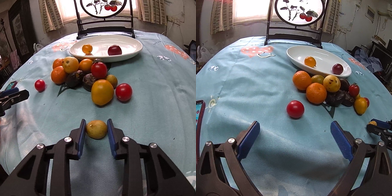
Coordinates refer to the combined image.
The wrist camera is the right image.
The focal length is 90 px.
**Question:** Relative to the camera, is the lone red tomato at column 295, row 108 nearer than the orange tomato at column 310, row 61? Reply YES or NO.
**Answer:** YES

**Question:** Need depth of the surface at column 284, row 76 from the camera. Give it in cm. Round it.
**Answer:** 25 cm

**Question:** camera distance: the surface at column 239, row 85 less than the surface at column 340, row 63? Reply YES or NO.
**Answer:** YES

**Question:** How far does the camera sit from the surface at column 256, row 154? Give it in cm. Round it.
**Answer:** 11 cm

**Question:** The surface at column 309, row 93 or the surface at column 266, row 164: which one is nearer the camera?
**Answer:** the surface at column 266, row 164

